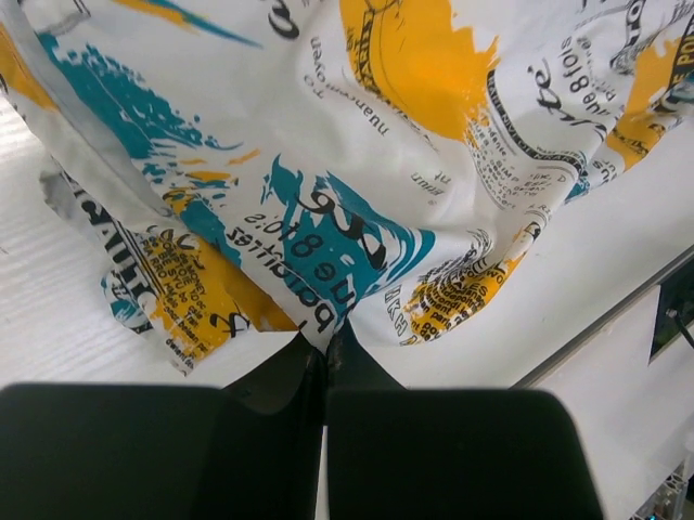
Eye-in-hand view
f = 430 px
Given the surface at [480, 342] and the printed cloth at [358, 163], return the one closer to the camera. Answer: The printed cloth at [358, 163].
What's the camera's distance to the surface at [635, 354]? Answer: About 20.4 inches.
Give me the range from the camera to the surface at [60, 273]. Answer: About 7.3 inches.
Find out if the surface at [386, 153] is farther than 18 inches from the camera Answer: No.
